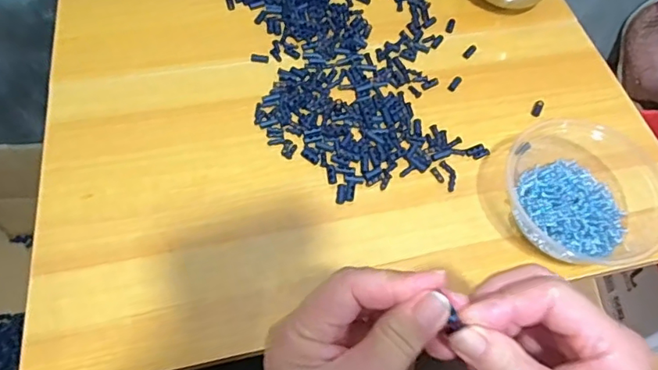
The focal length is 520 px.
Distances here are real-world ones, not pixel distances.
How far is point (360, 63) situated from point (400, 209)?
177mm

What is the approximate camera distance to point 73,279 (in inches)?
17.17

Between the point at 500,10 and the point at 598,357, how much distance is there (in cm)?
46.7

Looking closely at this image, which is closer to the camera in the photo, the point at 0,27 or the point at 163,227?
the point at 163,227

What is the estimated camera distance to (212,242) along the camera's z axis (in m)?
0.458

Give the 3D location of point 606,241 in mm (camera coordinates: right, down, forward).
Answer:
(241, 49, 447)

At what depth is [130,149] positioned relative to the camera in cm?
49.8

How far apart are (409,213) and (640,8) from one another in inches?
35.12

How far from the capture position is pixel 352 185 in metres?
0.484

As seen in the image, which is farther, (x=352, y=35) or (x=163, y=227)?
(x=352, y=35)

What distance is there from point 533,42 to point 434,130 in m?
0.183

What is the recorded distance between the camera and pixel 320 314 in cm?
25.9

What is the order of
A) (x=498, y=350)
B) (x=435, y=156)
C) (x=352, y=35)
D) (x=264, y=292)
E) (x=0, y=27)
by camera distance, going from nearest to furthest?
(x=498, y=350)
(x=264, y=292)
(x=435, y=156)
(x=352, y=35)
(x=0, y=27)

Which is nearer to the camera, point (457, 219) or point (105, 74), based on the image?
point (457, 219)

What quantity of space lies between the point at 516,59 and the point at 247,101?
30.2 cm

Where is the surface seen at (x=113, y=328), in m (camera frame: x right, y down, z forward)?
(-0.164, 0.109, 0.420)

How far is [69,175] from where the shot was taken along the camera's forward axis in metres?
0.483

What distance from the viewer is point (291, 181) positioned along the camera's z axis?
0.487 meters

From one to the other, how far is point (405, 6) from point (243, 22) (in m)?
0.191

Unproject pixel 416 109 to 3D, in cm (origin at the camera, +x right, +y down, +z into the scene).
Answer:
(9.0, -7.8, 52.9)

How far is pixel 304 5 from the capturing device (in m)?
0.592

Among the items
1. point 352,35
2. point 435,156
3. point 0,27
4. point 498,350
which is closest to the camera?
point 498,350

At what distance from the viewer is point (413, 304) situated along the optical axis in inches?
10.24
